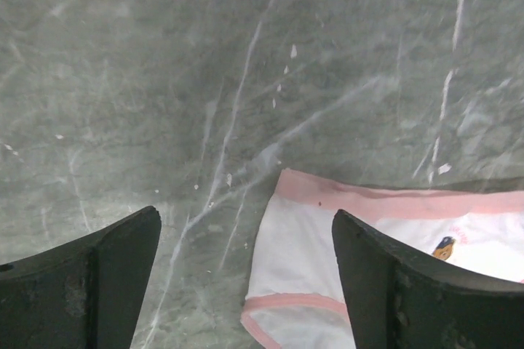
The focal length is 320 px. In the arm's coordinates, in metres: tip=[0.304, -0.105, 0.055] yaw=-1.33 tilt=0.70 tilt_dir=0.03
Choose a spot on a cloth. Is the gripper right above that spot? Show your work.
Cloth: pixel (495, 233)
Going straight down, the gripper lands at: (234, 190)
Offset right in the image: about 0.192 m
Offset up in the image: about -0.039 m
Image right, in the arm's axes = (cos(yaw), sin(yaw)) = (cos(-1.33), sin(-1.33)) = (0.238, -0.971)
Image up, in the arm's axes = (-sin(yaw), cos(yaw)) = (0.971, 0.238)
Move = offset right * image right + offset up * image up = 0.192 * (0.238, -0.971) + (-0.039) * (0.971, 0.238) = (0.008, -0.196) m
Goal = tip + move = (0.304, -0.105) + (0.008, -0.196) = (0.312, -0.301) m
Length of the move = sqrt(0.008^2 + (-0.196)^2) = 0.196 m
Lined up (within 0.02 m)? 0.196 >= 0.02, so no
